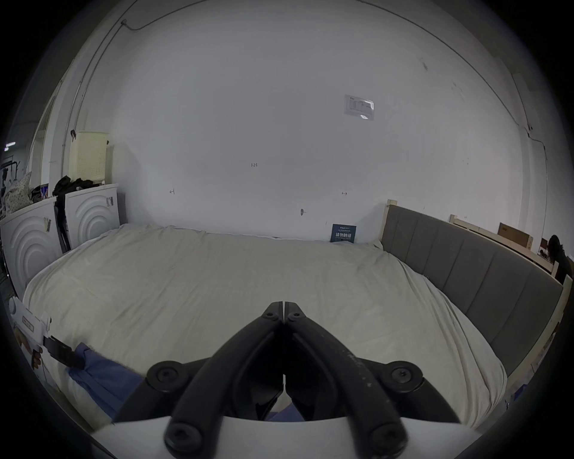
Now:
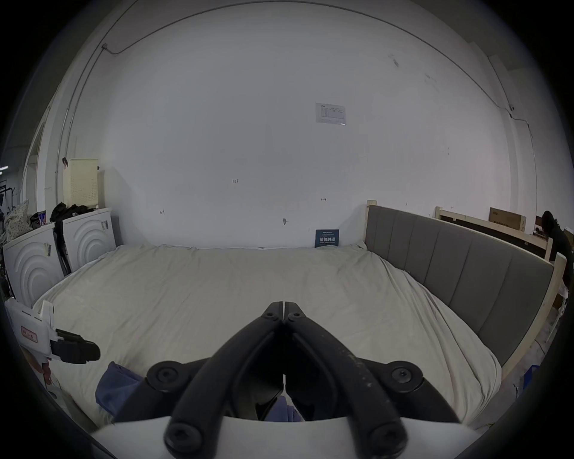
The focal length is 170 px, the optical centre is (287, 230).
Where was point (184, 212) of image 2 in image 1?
[196, 194]
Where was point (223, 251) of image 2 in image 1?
[235, 238]
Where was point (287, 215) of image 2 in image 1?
[304, 206]
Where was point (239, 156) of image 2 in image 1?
[261, 139]
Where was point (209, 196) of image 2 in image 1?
[225, 179]
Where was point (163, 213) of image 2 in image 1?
[173, 193]
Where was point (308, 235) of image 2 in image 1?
[324, 229]
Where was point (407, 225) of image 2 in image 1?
[431, 230]
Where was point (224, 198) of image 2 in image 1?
[240, 182]
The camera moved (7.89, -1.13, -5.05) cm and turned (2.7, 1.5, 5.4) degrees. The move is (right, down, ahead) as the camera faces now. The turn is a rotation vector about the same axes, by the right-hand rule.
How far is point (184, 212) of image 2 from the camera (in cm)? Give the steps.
Same point in image 1: (196, 194)
Lens distortion: too large to triangulate
Estimated depth ~ 112.5 cm
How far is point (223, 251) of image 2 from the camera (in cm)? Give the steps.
Same point in image 1: (235, 238)
Lens distortion: small
With the camera's turn undone = (235, 238) rotated by (-2.7, -1.5, -5.4) degrees = (231, 251)
Parallax in x = 231 - 223 = 8 px, too small to triangulate
Estimated depth ~ 105.1 cm
